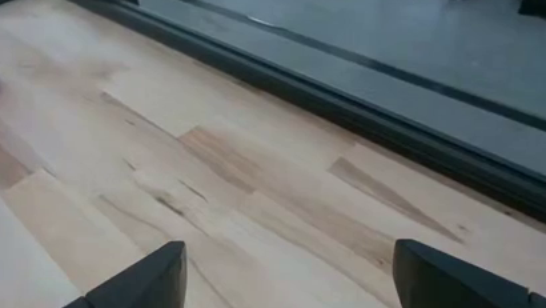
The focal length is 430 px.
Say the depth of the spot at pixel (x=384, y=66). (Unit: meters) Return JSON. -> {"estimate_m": 2.069}
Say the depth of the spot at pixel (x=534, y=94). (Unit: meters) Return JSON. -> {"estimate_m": 1.857}
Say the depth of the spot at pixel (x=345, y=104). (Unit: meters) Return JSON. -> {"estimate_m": 0.358}
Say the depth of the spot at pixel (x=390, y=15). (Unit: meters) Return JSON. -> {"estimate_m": 2.466}
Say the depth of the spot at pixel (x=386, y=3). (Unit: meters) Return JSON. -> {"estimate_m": 2.581}
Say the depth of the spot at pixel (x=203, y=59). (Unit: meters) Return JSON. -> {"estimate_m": 0.446}
